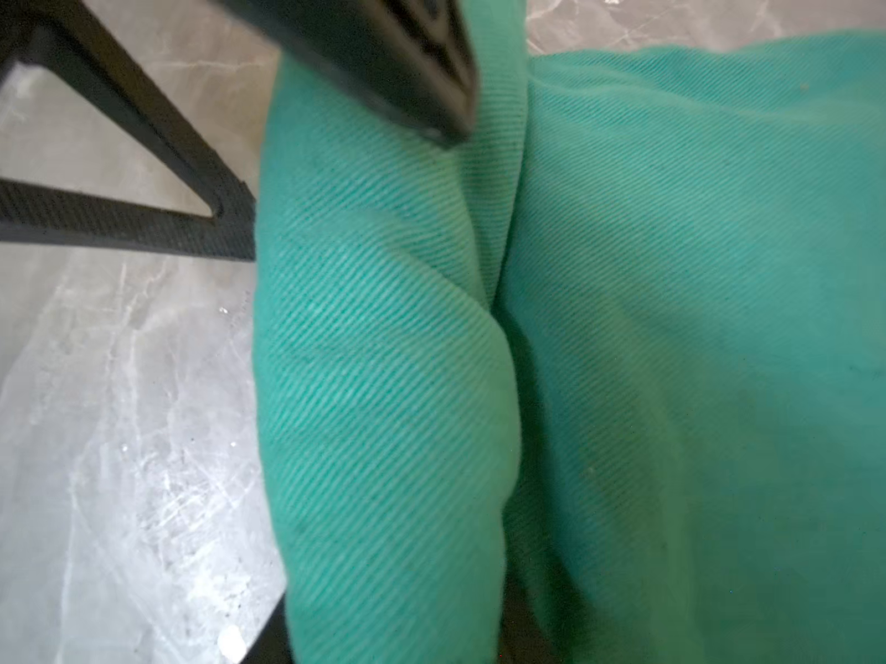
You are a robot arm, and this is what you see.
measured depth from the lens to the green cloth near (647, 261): 4.4 inches.
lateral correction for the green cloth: Right.
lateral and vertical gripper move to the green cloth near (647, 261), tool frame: Right 3.0 inches / up 2.2 inches.
